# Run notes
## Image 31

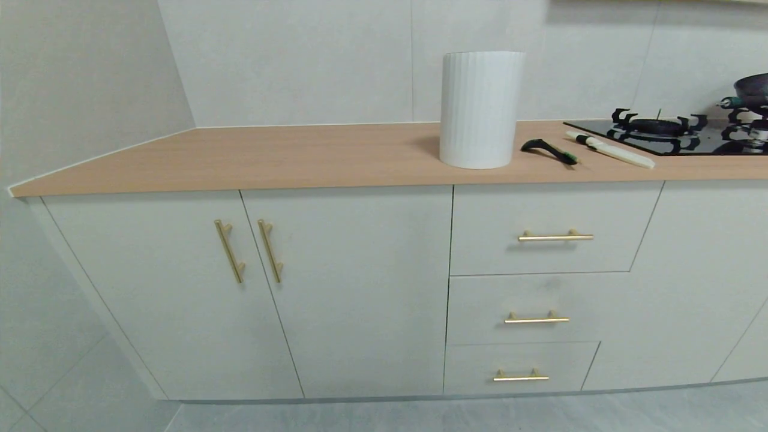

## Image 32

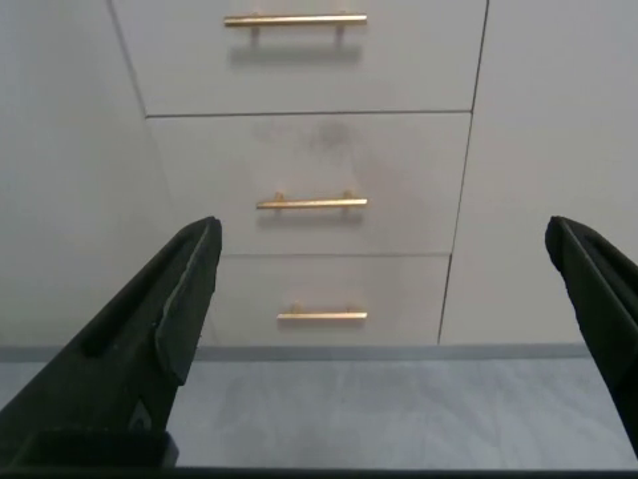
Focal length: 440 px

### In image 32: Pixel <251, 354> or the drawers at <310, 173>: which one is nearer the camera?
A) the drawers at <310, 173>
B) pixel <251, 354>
A

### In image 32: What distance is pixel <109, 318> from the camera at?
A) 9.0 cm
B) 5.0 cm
A

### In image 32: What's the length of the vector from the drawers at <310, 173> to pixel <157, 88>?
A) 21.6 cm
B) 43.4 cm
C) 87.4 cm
A

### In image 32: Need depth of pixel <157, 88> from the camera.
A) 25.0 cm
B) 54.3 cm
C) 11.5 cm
B

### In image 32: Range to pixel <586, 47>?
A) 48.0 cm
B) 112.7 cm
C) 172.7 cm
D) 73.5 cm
A

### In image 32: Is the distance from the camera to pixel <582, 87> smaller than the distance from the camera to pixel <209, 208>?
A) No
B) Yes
B

